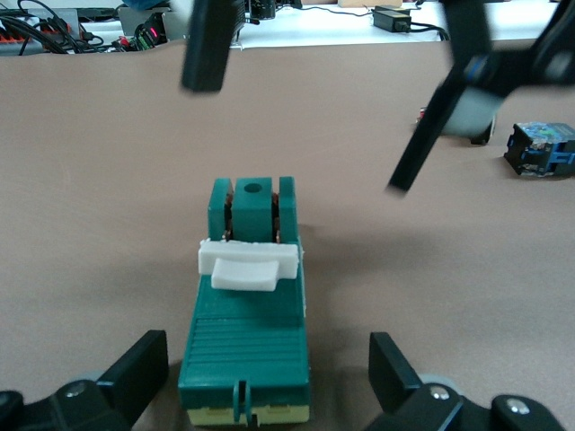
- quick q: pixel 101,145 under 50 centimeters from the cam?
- Yep
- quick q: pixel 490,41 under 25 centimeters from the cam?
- Yep
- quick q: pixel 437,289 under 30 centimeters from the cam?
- Yep
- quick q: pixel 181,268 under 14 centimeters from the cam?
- Nope
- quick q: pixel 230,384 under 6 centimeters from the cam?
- Nope
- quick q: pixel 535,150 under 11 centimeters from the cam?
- Nope
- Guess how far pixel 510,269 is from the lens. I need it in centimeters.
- About 19.3 centimeters
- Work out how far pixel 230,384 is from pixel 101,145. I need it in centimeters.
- About 28.9 centimeters
